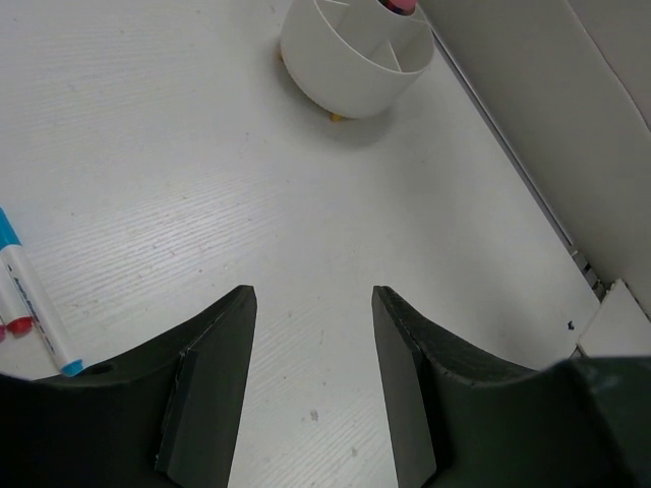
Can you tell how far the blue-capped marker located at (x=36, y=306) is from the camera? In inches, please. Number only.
9.8
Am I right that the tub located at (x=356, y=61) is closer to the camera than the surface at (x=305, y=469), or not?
Nope
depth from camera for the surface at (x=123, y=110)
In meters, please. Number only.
0.329
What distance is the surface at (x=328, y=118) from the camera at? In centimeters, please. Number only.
44.0
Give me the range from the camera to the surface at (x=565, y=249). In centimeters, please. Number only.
58.4
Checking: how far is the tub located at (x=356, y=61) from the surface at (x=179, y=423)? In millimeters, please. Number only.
366
